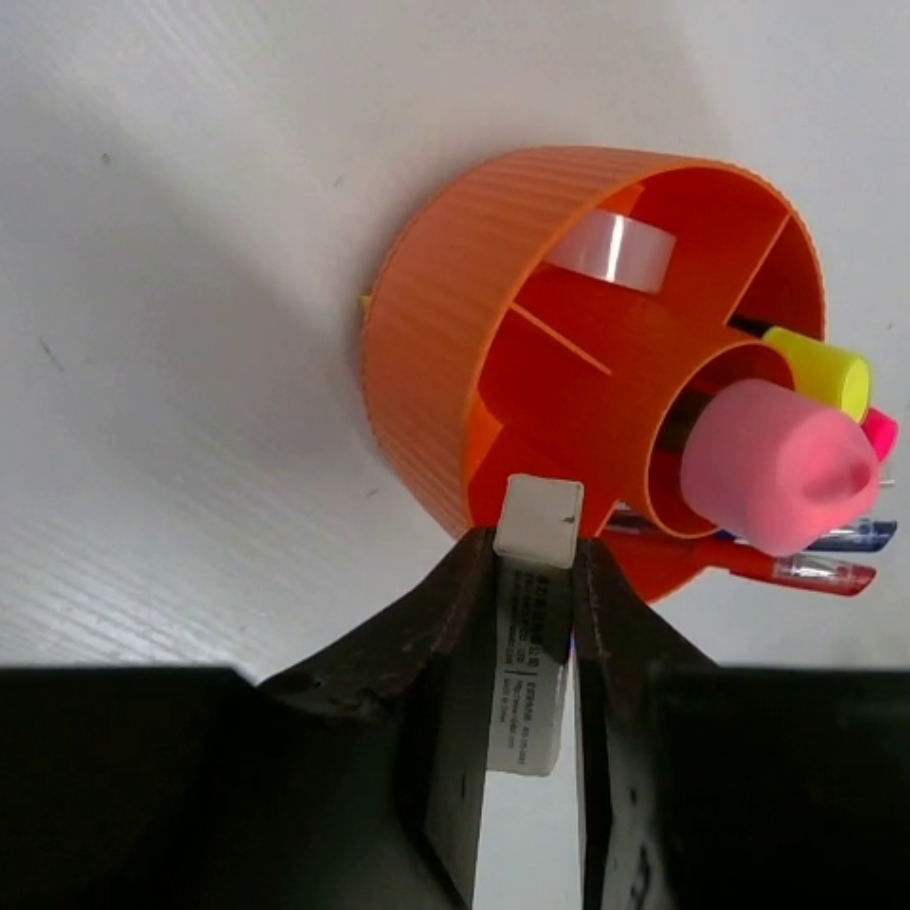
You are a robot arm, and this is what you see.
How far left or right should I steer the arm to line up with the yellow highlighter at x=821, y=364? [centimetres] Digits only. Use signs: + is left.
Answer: -8.0
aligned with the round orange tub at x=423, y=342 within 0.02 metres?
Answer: No
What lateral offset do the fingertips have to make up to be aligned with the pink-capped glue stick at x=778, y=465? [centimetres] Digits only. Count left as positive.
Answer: -5.7
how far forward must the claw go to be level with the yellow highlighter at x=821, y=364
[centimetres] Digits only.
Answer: 7.9
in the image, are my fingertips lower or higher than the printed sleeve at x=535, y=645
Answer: Higher
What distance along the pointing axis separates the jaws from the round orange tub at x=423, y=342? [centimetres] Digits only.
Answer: 7.2
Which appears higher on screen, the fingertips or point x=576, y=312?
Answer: Point x=576, y=312
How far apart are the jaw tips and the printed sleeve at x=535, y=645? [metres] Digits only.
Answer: 0.021
